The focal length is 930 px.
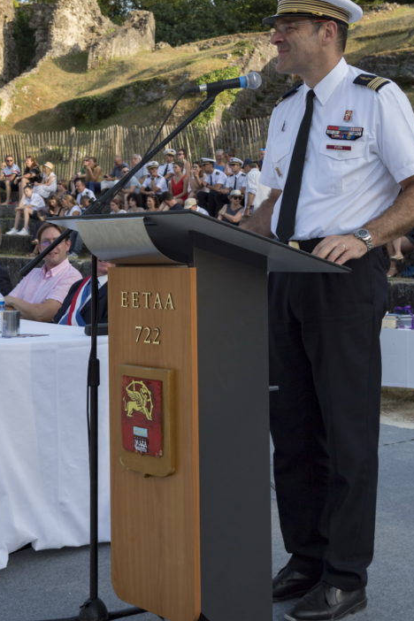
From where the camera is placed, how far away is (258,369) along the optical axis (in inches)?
95.6

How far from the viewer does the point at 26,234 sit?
16719 mm

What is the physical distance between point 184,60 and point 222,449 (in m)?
34.5

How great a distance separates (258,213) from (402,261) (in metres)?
8.33

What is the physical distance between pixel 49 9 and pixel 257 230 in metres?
42.3

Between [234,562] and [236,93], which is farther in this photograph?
[236,93]

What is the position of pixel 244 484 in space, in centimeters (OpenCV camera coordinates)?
(10, 45, 241)

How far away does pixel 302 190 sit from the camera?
9.52 ft

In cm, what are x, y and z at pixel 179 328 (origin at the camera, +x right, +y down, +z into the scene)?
(-7, 4, 224)

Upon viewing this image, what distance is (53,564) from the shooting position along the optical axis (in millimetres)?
3551

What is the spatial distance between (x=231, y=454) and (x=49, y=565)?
147 cm

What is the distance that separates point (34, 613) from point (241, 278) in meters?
1.41

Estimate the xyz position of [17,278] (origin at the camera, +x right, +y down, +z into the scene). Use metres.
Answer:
(-2.94, -0.50, 14.44)

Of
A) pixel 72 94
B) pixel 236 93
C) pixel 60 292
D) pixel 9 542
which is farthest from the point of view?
pixel 72 94

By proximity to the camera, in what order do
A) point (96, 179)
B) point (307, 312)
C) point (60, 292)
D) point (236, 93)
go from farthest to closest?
point (236, 93), point (96, 179), point (60, 292), point (307, 312)

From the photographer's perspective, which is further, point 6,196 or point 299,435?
point 6,196

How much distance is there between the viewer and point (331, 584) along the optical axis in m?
2.90

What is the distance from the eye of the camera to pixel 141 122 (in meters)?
31.6

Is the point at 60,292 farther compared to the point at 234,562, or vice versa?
the point at 60,292

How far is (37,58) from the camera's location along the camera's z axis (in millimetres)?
41512

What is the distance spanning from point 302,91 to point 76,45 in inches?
1613

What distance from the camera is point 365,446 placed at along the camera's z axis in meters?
2.83

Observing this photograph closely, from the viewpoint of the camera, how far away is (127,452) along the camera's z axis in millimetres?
2393
